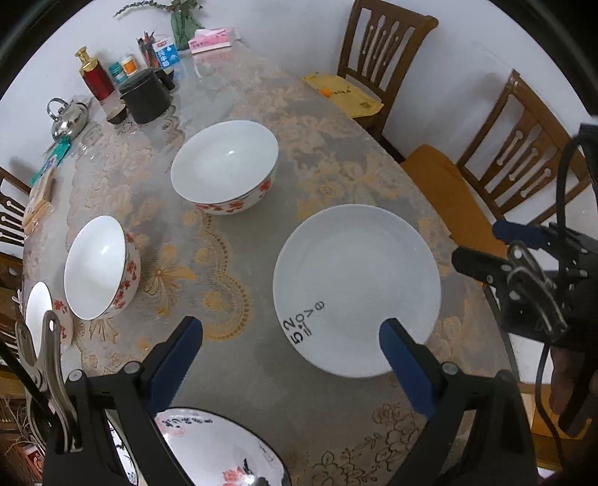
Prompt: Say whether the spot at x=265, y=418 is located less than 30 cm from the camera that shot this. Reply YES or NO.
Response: YES.

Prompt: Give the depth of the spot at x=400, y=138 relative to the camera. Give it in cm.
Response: 96.9

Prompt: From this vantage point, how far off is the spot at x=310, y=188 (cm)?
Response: 27.4

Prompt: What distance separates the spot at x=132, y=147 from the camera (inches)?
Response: 13.0

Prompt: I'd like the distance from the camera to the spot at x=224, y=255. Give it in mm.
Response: 250

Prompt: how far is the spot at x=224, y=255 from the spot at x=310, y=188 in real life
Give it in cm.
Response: 13.2

